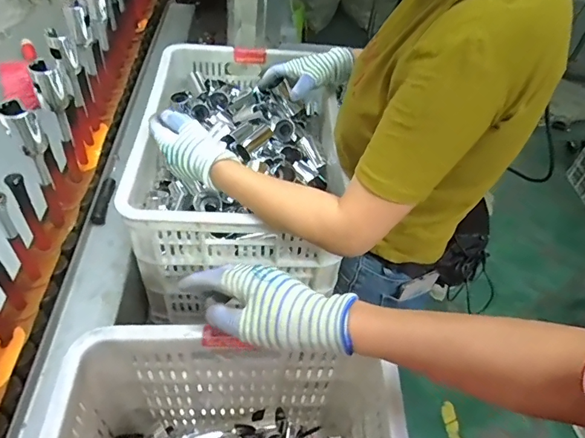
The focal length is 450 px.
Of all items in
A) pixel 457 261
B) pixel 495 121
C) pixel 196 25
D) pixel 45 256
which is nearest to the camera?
pixel 495 121

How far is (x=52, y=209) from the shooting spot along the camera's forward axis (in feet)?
2.356

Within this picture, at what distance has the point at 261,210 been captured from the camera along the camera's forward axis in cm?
61.1

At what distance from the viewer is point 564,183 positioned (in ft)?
7.628

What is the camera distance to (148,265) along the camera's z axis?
2.366 ft

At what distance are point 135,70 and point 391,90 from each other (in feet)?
2.772

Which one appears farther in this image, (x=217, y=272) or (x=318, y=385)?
(x=318, y=385)

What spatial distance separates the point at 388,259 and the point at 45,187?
54.4 centimetres

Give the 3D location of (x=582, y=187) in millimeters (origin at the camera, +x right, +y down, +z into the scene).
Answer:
(1559, -170, 2414)

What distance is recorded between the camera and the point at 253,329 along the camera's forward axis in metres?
0.438

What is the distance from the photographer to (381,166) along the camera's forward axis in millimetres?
526

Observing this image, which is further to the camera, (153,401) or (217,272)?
(153,401)

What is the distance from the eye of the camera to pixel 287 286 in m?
0.456

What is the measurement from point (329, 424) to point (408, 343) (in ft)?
1.170

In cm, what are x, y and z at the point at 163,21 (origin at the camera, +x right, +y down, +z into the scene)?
(-38.0, -58.3, 132.5)

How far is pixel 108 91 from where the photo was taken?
97.1 cm

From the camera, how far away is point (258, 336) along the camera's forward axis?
1.434 ft

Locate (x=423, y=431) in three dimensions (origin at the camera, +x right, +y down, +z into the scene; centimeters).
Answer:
(41.4, 66.8, 141.5)

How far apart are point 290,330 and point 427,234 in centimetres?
36.5

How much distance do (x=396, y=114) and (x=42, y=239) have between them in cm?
54.8

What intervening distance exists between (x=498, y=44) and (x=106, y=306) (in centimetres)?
60.8

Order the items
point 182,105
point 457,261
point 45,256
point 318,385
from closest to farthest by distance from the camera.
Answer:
point 318,385 < point 45,256 < point 457,261 < point 182,105

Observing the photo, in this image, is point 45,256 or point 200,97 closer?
point 45,256
